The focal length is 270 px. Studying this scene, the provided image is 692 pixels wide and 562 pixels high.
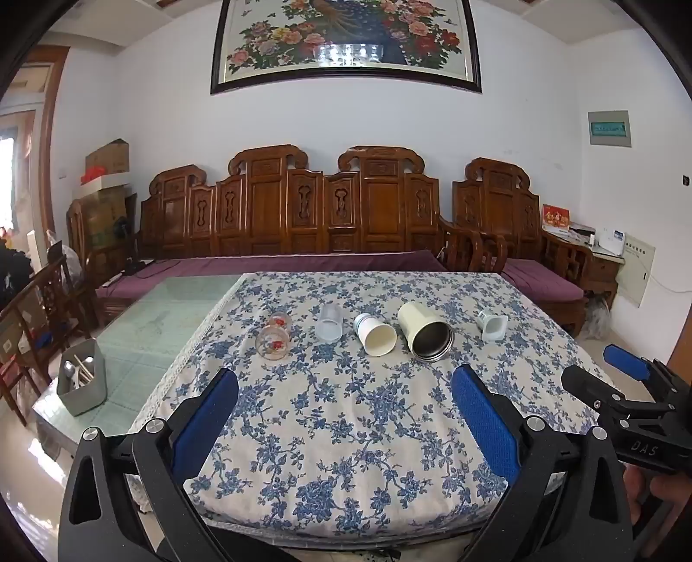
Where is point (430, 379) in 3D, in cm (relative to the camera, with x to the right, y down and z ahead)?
(15.7, 15.7, 45.4)

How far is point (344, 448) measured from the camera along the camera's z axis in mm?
329

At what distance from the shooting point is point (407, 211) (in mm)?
1510

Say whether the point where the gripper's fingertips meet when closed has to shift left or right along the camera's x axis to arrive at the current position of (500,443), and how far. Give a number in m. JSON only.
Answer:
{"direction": "right", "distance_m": 0.051}

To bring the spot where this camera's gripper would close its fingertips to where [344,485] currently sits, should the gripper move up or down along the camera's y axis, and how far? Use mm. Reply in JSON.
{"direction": "down", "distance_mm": 208}

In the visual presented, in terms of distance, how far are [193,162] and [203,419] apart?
1.963 meters

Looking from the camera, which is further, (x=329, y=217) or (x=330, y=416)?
(x=329, y=217)

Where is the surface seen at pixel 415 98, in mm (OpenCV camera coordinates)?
(443, -1241, 1312)

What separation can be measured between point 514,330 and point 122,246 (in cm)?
214.5

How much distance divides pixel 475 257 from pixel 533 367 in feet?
2.154

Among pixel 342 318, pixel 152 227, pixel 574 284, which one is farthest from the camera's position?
pixel 152 227

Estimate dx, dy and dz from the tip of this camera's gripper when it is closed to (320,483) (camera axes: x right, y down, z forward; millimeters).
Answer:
(-32, 208, 145)

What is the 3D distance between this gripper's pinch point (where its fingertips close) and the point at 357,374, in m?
0.363

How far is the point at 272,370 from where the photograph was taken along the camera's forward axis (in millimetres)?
481

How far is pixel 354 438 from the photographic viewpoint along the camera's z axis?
0.346 m

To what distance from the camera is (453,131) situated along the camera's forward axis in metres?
1.381

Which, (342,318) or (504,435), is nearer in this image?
(504,435)

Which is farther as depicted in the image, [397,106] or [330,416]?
[397,106]

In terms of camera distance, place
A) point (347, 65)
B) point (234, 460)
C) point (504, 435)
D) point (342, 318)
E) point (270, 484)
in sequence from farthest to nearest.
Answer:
1. point (347, 65)
2. point (342, 318)
3. point (234, 460)
4. point (270, 484)
5. point (504, 435)

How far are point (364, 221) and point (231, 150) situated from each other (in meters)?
1.007

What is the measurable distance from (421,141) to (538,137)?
0.972 metres

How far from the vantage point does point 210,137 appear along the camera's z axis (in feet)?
4.610

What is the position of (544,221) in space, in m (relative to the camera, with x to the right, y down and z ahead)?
(1.430, -0.522, 1.465)

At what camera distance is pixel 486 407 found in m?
0.081

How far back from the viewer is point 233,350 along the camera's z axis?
0.531 metres

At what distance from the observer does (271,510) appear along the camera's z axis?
9.20 inches

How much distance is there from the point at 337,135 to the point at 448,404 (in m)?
1.567
